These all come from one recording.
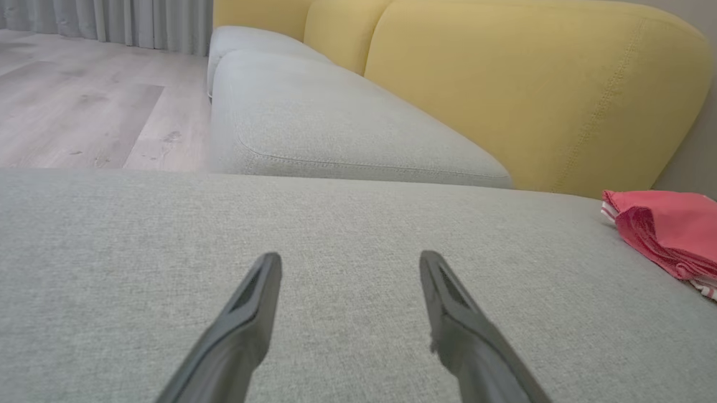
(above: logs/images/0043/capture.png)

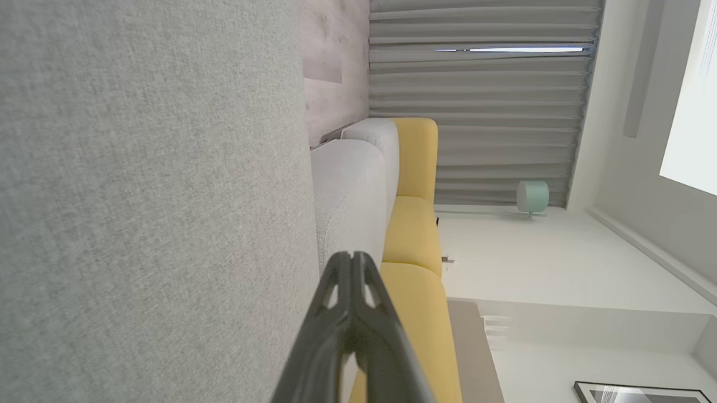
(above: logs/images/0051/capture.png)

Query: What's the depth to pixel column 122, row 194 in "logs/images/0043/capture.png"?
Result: ~9.9 inches.
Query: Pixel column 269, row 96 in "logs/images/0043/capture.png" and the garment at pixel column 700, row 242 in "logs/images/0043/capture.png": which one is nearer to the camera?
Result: The garment at pixel column 700, row 242 in "logs/images/0043/capture.png".
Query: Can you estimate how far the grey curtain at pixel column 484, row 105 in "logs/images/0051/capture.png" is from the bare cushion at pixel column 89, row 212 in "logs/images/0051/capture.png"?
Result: ~146.3 inches.
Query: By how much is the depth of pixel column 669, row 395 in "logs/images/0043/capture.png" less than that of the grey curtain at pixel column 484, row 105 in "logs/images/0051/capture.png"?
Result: 129.6 inches.
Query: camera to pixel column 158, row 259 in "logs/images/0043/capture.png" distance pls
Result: ~7.4 inches.
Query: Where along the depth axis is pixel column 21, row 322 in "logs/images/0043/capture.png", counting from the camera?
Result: ~5.3 inches.
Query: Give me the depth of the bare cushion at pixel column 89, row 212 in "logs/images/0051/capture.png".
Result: ~4.7 inches.
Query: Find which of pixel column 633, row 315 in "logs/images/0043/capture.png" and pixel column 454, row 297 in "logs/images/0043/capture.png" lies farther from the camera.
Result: Pixel column 633, row 315 in "logs/images/0043/capture.png".
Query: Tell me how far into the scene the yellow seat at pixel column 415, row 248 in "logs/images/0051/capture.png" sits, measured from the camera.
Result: ~74.9 inches.
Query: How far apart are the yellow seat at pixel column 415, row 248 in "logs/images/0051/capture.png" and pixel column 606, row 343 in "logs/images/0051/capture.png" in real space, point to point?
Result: ~48.7 inches.
